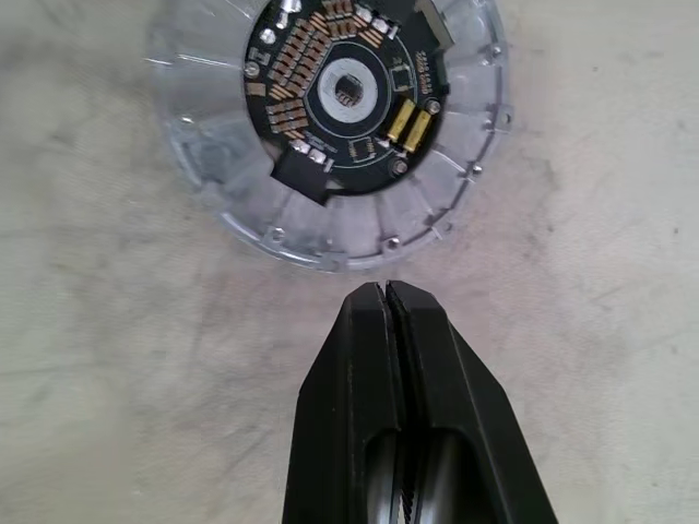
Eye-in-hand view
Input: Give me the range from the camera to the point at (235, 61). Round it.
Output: Around 4 in.
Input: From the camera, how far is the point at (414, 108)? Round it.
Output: Around 5 in.
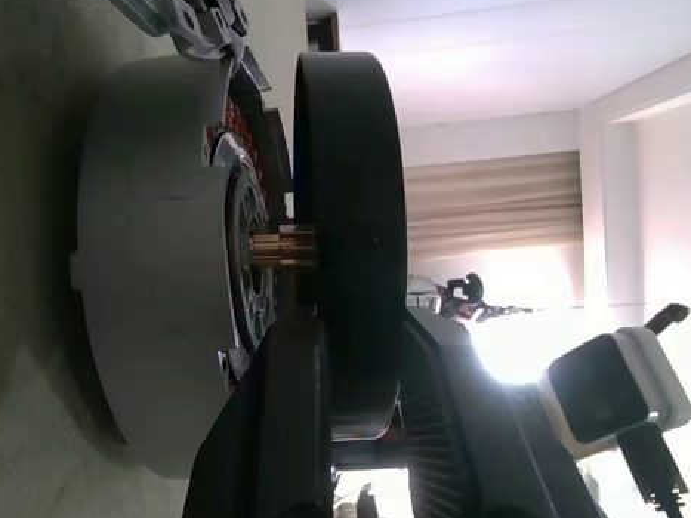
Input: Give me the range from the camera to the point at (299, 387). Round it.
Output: Around 3 in.
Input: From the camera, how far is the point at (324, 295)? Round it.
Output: Around 4 in.
